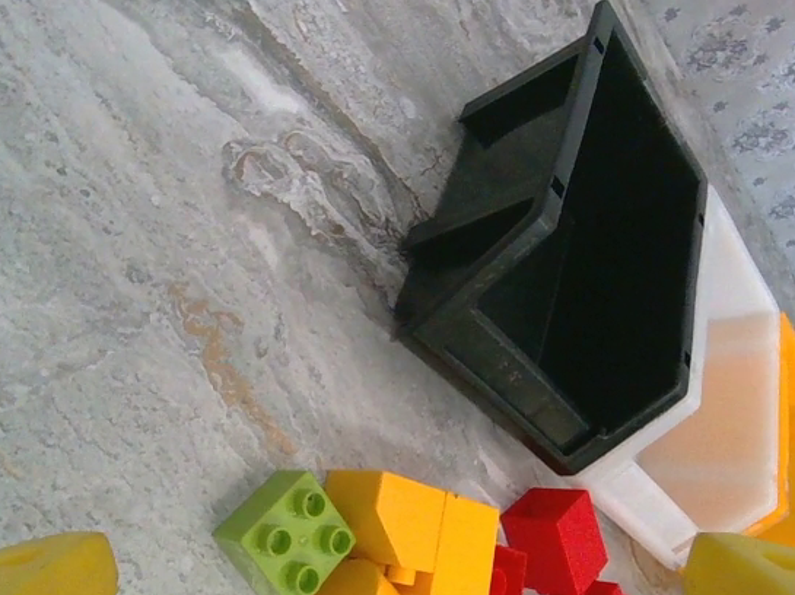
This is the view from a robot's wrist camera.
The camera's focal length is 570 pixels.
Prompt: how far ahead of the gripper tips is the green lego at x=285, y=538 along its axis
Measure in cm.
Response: 6.2 cm

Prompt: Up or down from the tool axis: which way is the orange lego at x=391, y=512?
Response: down

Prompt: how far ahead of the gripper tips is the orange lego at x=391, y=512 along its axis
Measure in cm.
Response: 8.0 cm

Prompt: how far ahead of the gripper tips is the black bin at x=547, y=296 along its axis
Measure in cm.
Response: 24.0 cm

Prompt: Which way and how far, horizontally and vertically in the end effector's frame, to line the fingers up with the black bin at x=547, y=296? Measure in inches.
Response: right by 3.4 in, then down by 1.7 in

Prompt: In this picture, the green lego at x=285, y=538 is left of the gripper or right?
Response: left

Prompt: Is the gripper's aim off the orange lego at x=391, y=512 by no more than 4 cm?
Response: no

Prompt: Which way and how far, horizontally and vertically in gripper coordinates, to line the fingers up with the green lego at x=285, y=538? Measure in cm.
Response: left by 3.4 cm, then down by 5.5 cm

